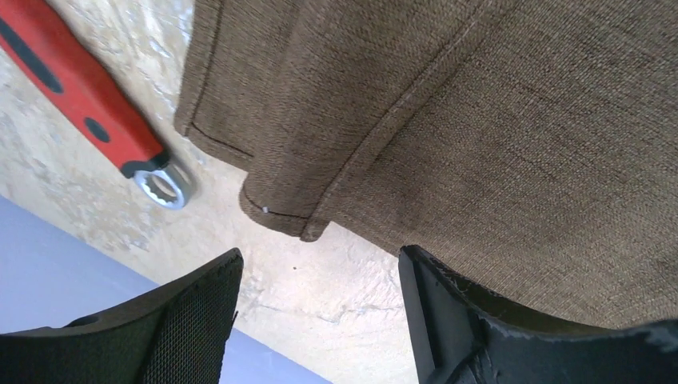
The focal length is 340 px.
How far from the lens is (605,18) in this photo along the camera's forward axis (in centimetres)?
9.0

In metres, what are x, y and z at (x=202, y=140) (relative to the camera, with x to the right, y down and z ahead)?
(-0.069, -0.027, 0.167)

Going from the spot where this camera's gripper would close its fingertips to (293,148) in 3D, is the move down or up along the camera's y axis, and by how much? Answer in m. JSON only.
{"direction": "up", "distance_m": 0.042}

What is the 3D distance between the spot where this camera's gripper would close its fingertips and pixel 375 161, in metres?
0.045

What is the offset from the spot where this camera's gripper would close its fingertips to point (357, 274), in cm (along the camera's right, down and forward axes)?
(1.6, 2.1, 5.3)

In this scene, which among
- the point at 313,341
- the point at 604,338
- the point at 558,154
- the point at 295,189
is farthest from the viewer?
the point at 313,341

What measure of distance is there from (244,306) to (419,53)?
242 millimetres

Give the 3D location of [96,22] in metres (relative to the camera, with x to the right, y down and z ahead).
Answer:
(-0.105, -0.073, 0.143)

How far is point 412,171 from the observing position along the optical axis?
142 millimetres

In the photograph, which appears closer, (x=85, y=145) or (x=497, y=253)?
(x=497, y=253)

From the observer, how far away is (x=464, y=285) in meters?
0.099

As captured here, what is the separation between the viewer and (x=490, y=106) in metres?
0.115

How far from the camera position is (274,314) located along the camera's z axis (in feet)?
0.887

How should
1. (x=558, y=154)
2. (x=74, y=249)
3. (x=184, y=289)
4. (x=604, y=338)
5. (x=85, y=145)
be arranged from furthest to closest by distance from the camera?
(x=74, y=249), (x=85, y=145), (x=558, y=154), (x=184, y=289), (x=604, y=338)

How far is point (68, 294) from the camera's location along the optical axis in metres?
0.314

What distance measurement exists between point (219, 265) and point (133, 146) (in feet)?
0.298

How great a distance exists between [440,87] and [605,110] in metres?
0.050

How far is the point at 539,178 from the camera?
126 millimetres

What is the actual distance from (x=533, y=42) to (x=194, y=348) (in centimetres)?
13.2

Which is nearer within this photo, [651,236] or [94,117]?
[651,236]

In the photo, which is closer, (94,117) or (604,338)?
(604,338)

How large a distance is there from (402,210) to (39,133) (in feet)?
0.742

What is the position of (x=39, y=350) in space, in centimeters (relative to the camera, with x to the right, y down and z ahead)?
(-4.3, 2.2, 4.8)

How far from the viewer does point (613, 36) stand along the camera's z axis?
9.2cm

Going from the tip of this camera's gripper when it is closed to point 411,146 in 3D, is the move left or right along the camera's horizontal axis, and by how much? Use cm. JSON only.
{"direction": "right", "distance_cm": 3.4}

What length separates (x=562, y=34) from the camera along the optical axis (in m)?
0.095
